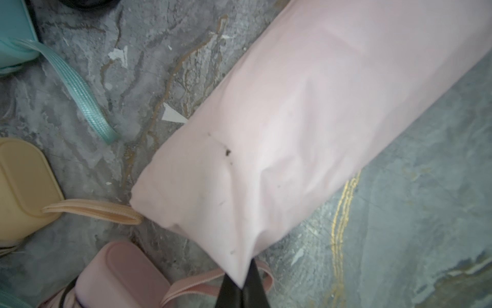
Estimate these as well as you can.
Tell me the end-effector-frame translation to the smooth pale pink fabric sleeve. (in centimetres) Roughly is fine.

4 cm to the right, 9 cm up and 2 cm forward.

